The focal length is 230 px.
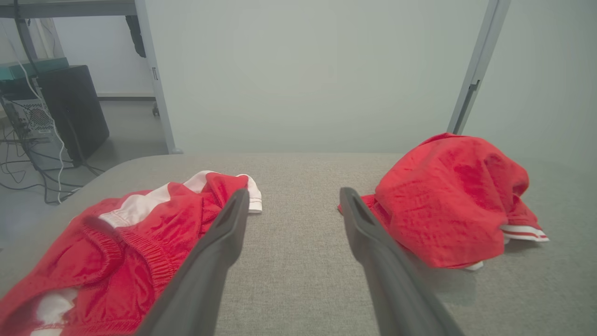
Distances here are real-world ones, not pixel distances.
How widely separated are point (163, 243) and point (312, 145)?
63.0 cm

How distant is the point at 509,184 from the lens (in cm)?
23.2

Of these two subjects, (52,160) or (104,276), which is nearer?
(104,276)

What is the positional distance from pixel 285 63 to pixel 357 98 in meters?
0.245

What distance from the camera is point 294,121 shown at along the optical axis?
0.752 metres

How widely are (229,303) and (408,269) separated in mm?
189

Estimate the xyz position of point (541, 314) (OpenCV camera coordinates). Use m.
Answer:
(0.227, 0.141, 0.194)

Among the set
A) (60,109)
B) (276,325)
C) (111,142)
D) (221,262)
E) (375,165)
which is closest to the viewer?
(221,262)

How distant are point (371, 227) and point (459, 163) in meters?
0.226

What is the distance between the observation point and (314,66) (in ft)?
2.201

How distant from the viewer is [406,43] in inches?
25.66

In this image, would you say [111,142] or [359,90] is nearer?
[359,90]

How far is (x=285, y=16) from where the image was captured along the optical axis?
603 mm

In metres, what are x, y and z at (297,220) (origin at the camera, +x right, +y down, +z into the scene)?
(0.002, 0.073, 0.287)

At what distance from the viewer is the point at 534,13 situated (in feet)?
2.066

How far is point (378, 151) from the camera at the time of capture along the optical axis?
822 mm

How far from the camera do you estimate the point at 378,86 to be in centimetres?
70.8

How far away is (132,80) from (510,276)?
9.031ft

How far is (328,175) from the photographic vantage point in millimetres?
390

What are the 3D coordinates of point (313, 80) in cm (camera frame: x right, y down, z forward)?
(5.1, -24.4, 69.0)

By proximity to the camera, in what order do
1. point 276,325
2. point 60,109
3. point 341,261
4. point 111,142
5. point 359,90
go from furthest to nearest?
point 111,142
point 60,109
point 359,90
point 341,261
point 276,325

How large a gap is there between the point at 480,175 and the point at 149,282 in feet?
1.073
